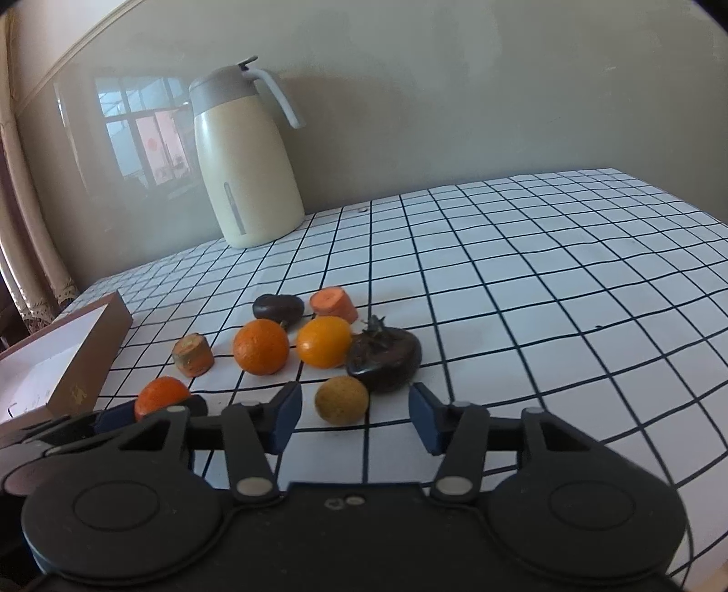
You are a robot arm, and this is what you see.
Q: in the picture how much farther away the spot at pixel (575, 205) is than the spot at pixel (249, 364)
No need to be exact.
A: 135 mm
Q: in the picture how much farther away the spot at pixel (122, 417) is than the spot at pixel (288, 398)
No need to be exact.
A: 41 mm
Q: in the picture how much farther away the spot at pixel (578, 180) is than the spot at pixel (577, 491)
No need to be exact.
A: 378 mm
